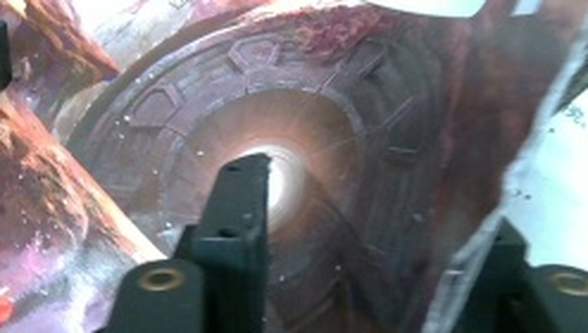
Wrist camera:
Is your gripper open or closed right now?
It is open.

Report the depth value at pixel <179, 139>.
12.9 centimeters

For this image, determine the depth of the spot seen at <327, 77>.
12.6 centimeters

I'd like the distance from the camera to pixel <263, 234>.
8.1 centimeters

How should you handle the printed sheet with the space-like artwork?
Gently, without creasing or tearing it.

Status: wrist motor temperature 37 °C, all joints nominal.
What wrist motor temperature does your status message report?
37 °C

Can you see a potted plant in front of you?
No, there is no potted plant in view.

